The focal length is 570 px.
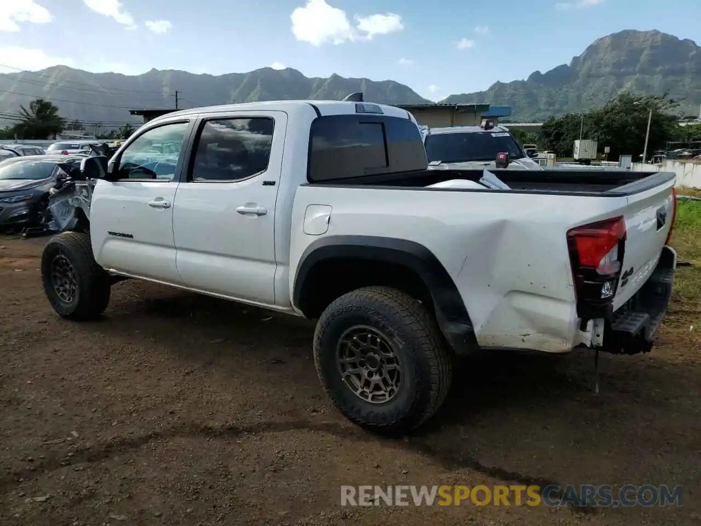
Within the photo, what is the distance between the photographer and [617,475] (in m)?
2.85

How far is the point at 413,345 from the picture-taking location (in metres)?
2.99

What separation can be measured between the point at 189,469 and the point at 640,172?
3397 mm

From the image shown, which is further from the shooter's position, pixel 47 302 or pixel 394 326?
pixel 47 302

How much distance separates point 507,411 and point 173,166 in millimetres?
2957

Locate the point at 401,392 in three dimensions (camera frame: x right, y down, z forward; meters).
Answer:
(0.27, 0.70, 3.12)

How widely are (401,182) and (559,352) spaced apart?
2.06 metres

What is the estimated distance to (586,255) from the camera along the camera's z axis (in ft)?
8.33

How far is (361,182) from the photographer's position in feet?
13.3

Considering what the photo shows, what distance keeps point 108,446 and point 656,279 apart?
3.37 metres

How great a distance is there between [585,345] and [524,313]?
0.31 metres

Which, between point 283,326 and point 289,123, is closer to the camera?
point 289,123

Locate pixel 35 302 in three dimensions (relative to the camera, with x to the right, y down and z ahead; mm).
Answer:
(-3348, 422, 6117)

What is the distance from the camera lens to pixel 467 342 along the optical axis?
2.90 meters

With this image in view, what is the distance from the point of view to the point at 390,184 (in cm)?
434

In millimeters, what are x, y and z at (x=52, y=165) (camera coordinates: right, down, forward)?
(-6354, -2087, 12273)

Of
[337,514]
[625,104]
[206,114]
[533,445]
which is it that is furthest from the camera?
[625,104]

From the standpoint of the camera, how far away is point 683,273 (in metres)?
6.68

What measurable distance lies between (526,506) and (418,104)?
29.3 metres

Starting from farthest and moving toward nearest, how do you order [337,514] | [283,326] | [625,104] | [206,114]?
[625,104], [283,326], [206,114], [337,514]

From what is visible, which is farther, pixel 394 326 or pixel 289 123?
pixel 289 123

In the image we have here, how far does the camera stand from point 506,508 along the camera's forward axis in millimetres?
2654

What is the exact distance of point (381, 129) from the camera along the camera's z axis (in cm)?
436
